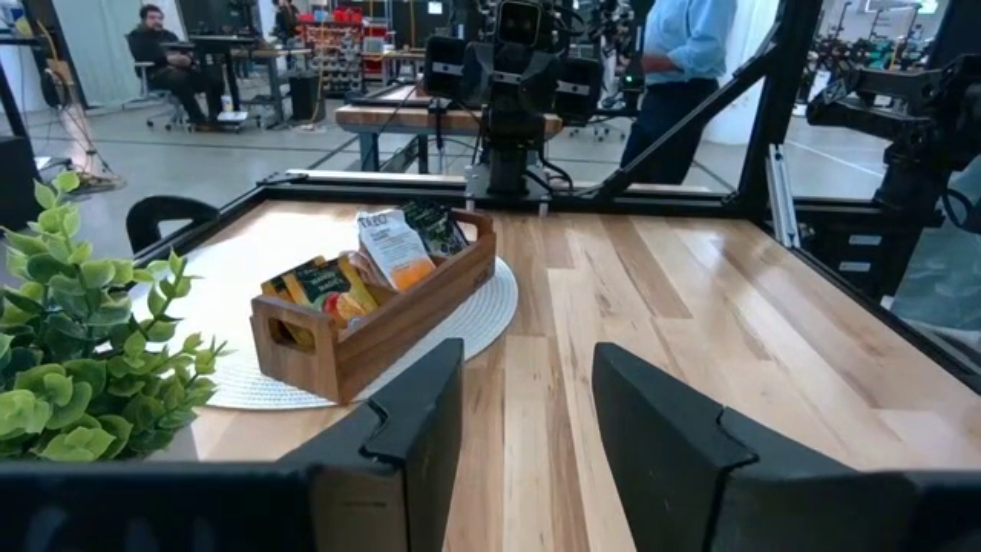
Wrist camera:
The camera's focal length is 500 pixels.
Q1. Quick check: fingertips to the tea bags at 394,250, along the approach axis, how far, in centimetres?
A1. 30.1 centimetres.

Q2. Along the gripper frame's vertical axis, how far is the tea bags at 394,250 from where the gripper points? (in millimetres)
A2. 63 millimetres down.

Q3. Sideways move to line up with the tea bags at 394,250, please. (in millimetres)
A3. 94 millimetres to the left.

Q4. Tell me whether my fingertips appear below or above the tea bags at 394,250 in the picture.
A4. Below.

